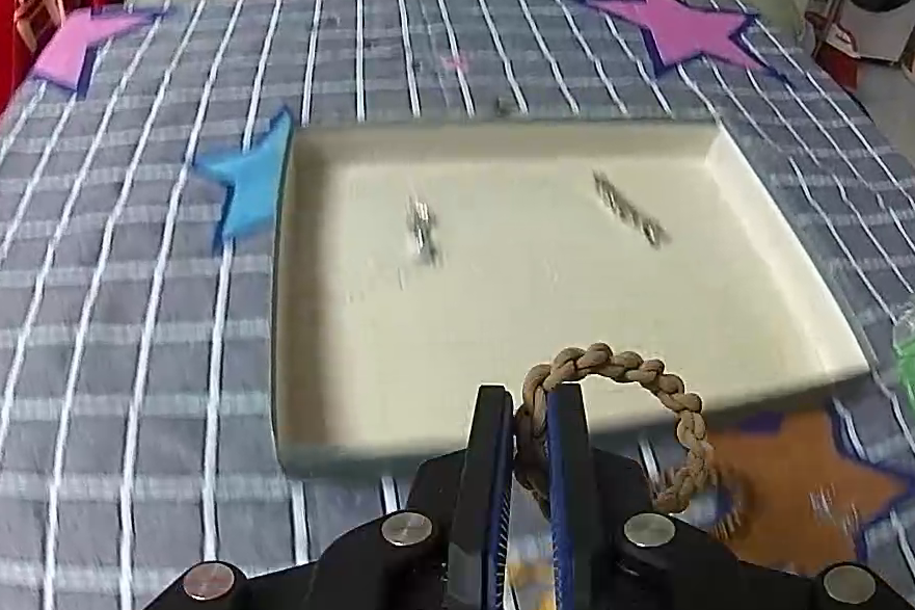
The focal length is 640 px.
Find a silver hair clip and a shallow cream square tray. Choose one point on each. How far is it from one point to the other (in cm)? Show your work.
Silver hair clip: pixel (608, 191), depth ≈ 40.1 cm
Shallow cream square tray: pixel (388, 342), depth ≈ 30.0 cm
Gap in the image plane ≈ 14.1 cm
Depth gap = 40.1 - 30.0 = 10.1 cm
Total distance = √(gap in the image plane² + depth gap²) = √(14.1² + 10.1²) = 17.3 cm
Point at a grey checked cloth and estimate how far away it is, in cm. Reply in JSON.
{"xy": [77, 445], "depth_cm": 22.9}
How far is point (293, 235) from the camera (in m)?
0.328
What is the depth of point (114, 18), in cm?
49.5
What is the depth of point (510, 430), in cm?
10.7
